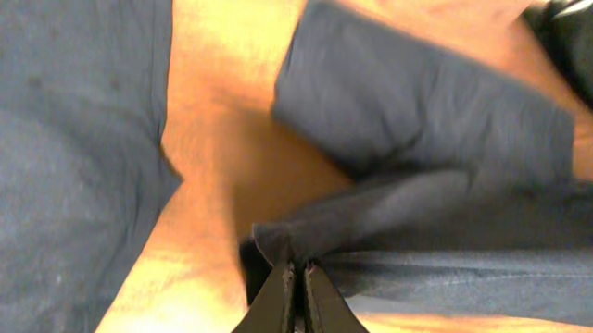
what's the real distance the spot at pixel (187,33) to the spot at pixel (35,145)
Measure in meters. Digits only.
0.225

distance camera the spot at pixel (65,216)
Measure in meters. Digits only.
0.278

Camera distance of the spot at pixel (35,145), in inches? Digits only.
10.9

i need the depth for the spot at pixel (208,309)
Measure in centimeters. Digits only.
30.1

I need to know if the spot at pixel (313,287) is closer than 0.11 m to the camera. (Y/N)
Y.

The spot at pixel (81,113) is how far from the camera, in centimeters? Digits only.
30.0

